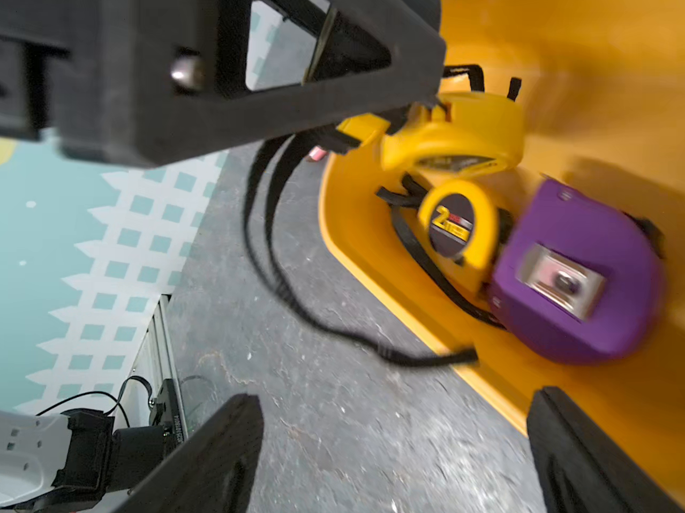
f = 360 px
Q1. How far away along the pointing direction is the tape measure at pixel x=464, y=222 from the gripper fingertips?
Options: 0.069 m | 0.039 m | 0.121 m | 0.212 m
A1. 0.121 m

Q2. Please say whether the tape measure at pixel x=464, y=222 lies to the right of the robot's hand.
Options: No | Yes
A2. Yes

